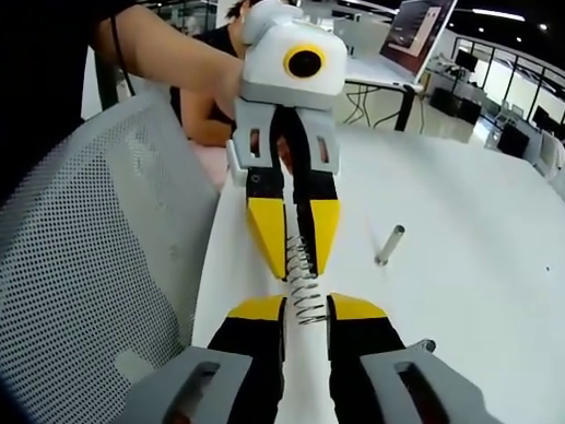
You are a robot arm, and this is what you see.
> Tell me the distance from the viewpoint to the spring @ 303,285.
12.4 cm.
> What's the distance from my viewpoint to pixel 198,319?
19.4 cm.
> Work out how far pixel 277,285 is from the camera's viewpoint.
22.7 cm.
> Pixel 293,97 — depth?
15.8 cm.
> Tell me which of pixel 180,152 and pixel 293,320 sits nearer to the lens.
Pixel 293,320.
